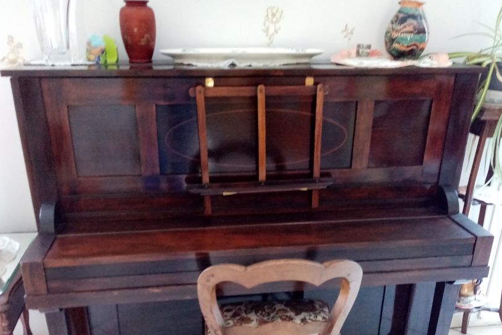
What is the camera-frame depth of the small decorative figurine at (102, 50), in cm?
148.0
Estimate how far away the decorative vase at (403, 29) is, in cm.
162.5
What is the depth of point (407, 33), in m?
1.55
